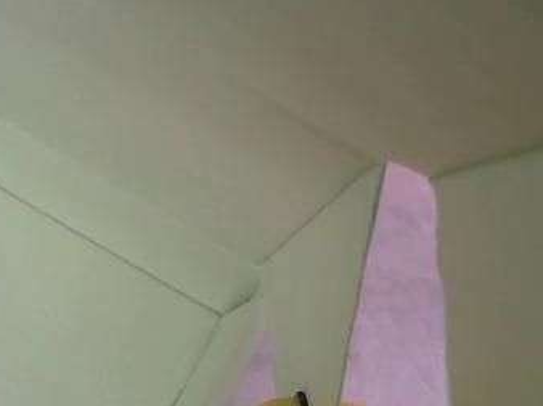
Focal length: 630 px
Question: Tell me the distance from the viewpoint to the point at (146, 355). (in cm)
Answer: 17.4 cm

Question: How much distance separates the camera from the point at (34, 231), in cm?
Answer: 18.0 cm

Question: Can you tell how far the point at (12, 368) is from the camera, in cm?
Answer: 16.8 cm

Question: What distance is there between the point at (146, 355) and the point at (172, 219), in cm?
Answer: 3.8 cm

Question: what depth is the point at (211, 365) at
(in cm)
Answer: 17.5 cm

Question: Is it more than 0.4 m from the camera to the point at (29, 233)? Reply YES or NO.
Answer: NO

